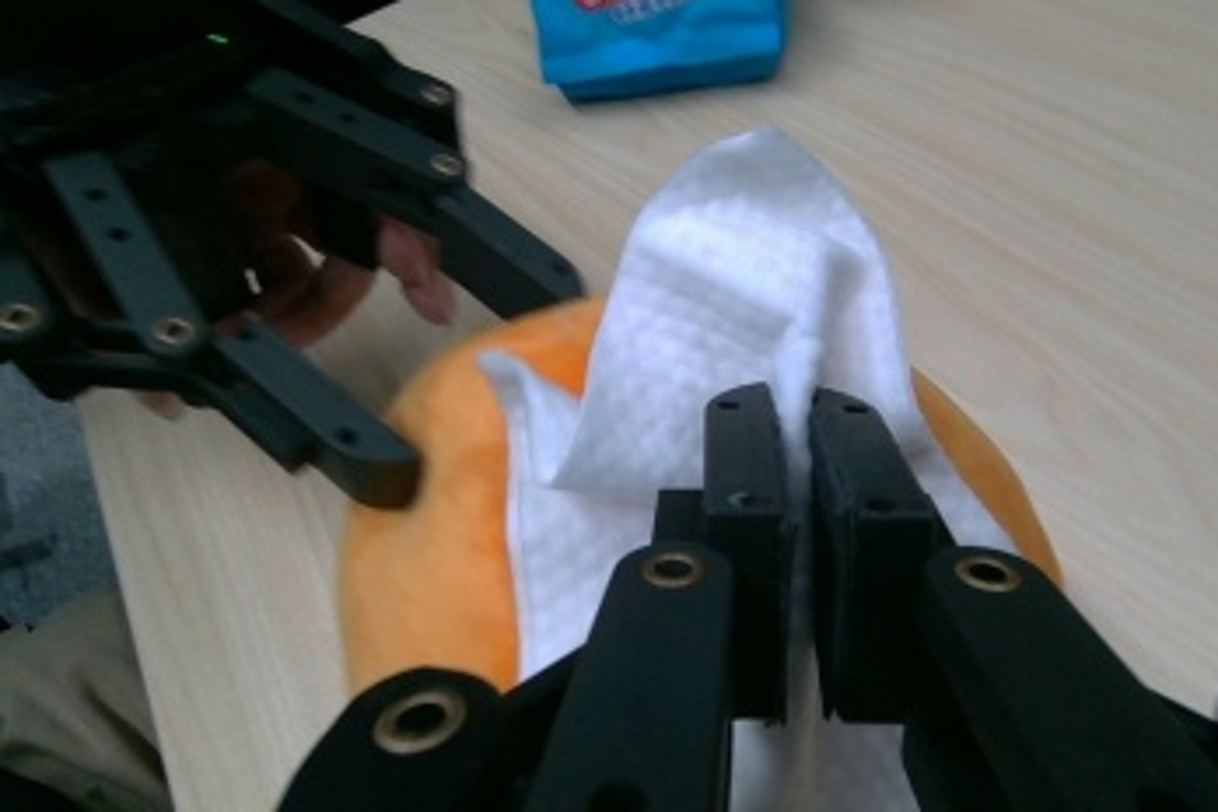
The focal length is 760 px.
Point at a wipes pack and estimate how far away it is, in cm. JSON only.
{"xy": [645, 33], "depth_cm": 33.3}
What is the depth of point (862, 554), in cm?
7.2
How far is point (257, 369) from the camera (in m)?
0.134
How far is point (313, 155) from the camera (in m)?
0.171
